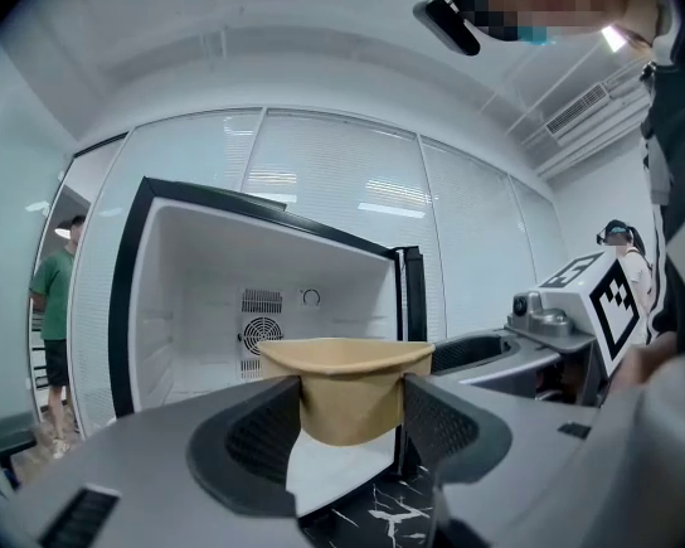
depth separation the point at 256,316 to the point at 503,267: 72 cm.
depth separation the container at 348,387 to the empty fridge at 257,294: 32 cm.
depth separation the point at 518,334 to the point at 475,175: 112 cm.
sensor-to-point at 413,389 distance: 8 cm.
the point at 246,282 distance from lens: 39 cm.
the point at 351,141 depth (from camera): 106 cm.
